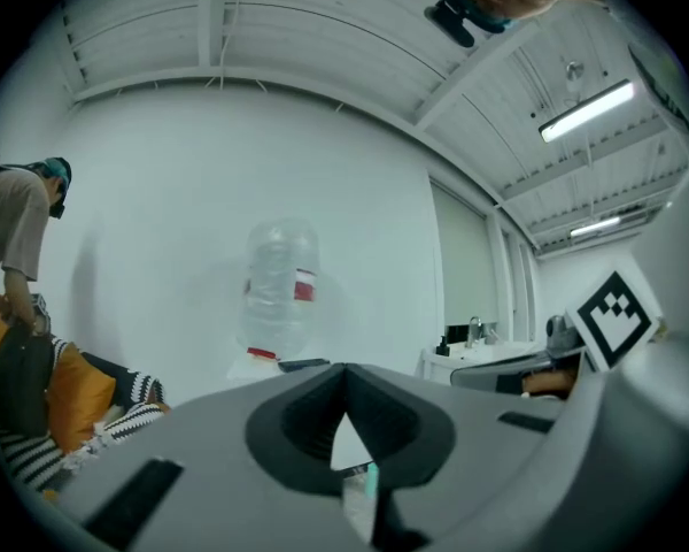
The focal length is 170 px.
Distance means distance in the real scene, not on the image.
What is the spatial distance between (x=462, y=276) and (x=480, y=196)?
1432mm

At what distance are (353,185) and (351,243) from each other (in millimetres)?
411

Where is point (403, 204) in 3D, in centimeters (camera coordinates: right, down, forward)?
(44.0, -53.9, 120.4)

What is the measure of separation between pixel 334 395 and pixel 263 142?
1287 millimetres

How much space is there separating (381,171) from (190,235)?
1286 millimetres

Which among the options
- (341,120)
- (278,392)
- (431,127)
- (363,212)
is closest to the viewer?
(278,392)

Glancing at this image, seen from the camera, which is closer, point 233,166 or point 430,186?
point 233,166

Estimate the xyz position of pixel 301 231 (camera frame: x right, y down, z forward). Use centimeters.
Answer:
(-14.8, -15.2, 57.6)

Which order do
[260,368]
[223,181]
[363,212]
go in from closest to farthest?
[260,368] < [223,181] < [363,212]

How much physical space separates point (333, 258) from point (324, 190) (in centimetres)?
42.0

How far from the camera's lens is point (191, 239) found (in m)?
0.644

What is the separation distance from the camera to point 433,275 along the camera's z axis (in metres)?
1.184

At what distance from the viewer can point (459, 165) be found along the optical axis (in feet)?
5.262

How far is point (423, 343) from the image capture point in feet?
3.354

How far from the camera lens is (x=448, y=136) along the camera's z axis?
1436 mm

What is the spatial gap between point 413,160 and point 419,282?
122.2 centimetres

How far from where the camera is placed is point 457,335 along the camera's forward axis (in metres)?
1.438

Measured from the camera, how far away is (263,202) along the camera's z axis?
0.807 m

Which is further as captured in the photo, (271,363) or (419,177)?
(419,177)

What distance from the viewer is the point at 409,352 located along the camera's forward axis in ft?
3.167

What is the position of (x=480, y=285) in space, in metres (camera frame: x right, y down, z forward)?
(1.651, 0.114, 1.779)

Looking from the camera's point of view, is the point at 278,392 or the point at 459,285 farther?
the point at 459,285

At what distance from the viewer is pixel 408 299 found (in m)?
1.036
